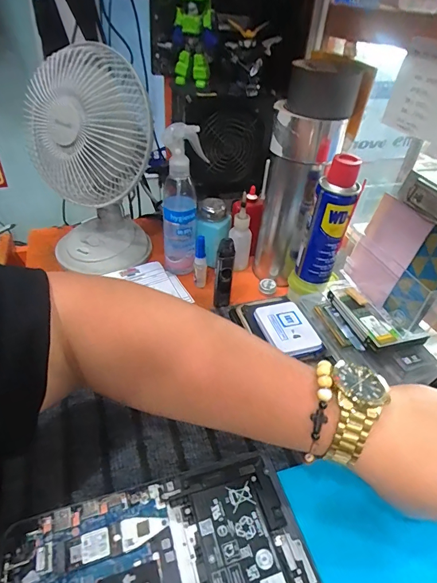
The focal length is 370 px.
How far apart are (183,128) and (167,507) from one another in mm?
425

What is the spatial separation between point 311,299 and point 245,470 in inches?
9.16

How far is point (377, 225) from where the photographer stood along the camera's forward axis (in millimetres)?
432

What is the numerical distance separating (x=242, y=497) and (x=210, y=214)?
392mm

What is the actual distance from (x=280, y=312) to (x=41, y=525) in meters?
0.321

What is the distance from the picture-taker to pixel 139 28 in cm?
53.3

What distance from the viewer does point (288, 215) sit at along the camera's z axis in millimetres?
528

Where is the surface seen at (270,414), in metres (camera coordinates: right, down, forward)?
(0.036, 0.085, 0.253)

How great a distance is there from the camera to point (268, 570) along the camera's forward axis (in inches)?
11.20

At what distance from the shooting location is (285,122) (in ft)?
1.474

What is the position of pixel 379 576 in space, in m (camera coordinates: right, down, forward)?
(0.132, 0.234, 0.302)

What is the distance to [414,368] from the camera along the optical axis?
384 mm

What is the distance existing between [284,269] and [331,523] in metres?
0.346

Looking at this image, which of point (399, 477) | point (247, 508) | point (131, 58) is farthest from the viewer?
point (131, 58)

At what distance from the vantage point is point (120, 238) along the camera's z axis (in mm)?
617

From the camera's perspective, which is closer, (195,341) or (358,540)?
(195,341)

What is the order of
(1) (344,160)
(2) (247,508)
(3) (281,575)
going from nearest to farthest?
(3) (281,575) < (2) (247,508) < (1) (344,160)

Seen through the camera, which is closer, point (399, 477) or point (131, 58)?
point (399, 477)

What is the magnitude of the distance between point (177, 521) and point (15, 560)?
0.412 feet

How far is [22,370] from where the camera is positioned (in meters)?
0.243

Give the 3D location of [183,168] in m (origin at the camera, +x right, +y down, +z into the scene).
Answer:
(-0.048, -0.166, 0.496)

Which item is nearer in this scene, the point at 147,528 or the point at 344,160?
the point at 147,528

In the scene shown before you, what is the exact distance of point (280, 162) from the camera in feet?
1.580
